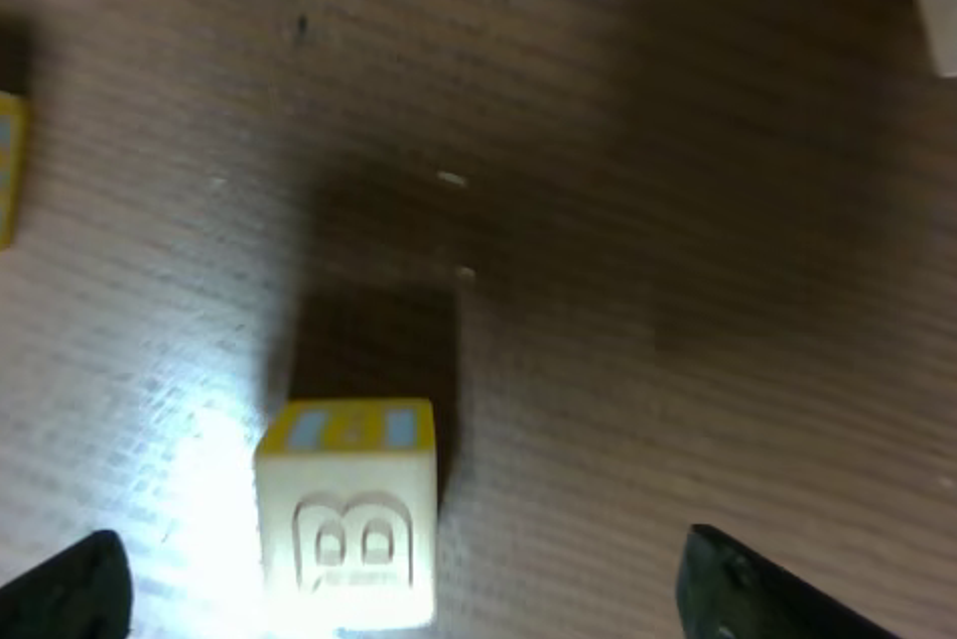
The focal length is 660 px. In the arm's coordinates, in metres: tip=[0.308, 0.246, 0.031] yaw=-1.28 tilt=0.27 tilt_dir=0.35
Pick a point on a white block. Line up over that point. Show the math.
White block: pixel (345, 462)
Going straight down, the gripper lands at: (391, 551)
Offset right in the picture ≈ -0.007 m
Offset up in the picture ≈ 0.016 m
Picture right, in the arm's axes = (cos(yaw), sin(yaw)) = (cos(-1.28), sin(-1.28)) = (0.287, -0.958)
Picture up, in the arm's axes = (-sin(yaw), cos(yaw)) = (0.958, 0.287)
Move = offset right × picture right + offset up × picture up = -0.007 × (0.287, -0.958) + 0.016 × (0.958, 0.287) = (0.013, 0.011) m
Goal = tip + move = (0.308, 0.246) + (0.013, 0.011) = (0.321, 0.257) m
Distance to move = √(0.013² + 0.011²) = 0.017 m
Lined up to begin with (within 0.02 m)? 0.017 < 0.02, so yes
